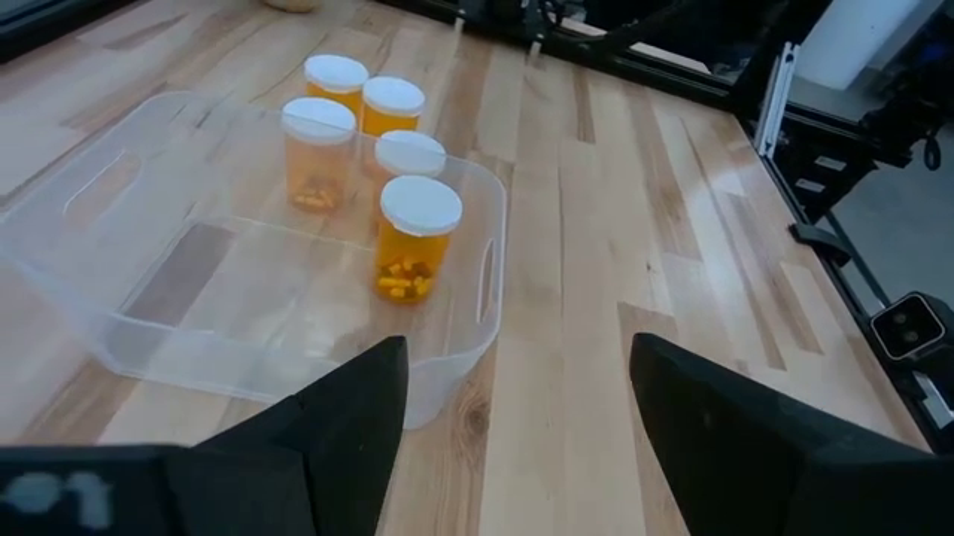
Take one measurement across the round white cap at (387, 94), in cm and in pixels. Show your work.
Actual size ≈ 4.2 cm
Edges: (365, 90), (423, 102)
Apparent size = √((423 − 365)² + (102 − 90)²) = 59 px
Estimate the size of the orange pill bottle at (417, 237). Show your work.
Actual size ≈ 7.7 cm
Edges: (412, 303), (423, 178)
Apparent size = √((423 − 412)² + (303 − 178)²) = 125 px
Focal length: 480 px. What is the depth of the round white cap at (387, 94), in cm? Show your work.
Distance from the camera = focal length × actual size / apparent size = 480 × 4.2 / 59 = 34.2 cm
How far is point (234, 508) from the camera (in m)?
0.046
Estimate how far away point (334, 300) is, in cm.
29.0
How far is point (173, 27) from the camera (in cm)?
45.9
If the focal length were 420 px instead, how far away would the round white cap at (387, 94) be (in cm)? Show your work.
Distance from the camera = focal length × actual size / apparent size = 420 × 4.2 / 59 = 29.9 cm
